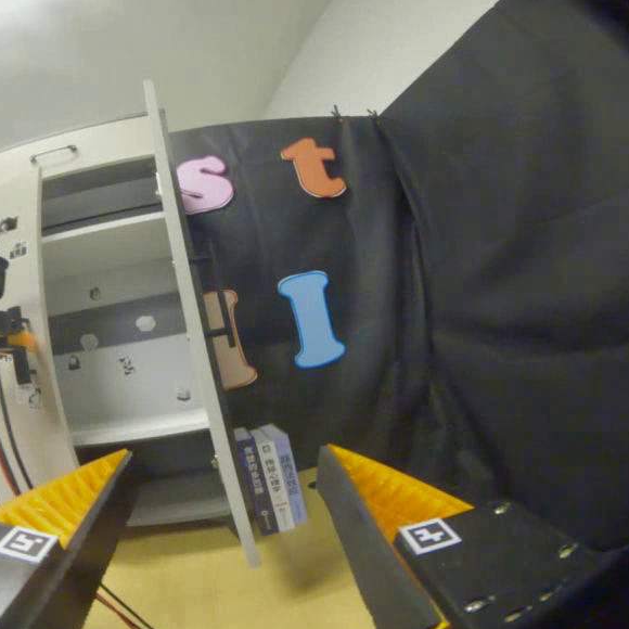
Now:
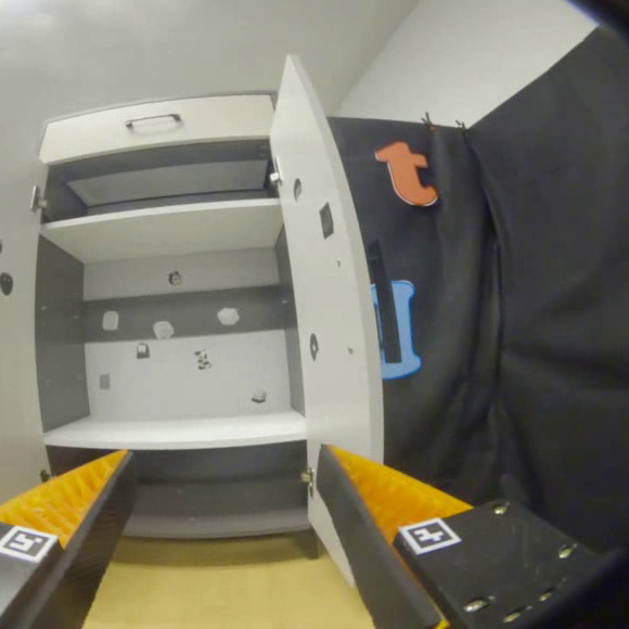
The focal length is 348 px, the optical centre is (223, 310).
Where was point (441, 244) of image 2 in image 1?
[355, 232]
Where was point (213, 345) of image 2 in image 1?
[134, 351]
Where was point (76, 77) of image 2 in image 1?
[9, 105]
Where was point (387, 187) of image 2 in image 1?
[294, 183]
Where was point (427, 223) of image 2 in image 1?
[339, 213]
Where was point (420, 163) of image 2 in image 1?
[327, 155]
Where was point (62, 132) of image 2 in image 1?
out of view
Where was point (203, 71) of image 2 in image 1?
[128, 87]
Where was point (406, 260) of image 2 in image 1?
[318, 252]
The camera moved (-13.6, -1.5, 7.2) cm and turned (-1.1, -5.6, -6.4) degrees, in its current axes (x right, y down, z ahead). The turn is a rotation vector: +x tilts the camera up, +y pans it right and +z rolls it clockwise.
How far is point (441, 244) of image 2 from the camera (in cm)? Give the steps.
Match in image 1: (355, 232)
Lens distortion: too large to triangulate
Depth by eye ≈ 92.8 cm
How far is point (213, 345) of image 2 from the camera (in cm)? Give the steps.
Match in image 1: (134, 351)
Lens distortion: too large to triangulate
Depth by eye ≈ 87.2 cm
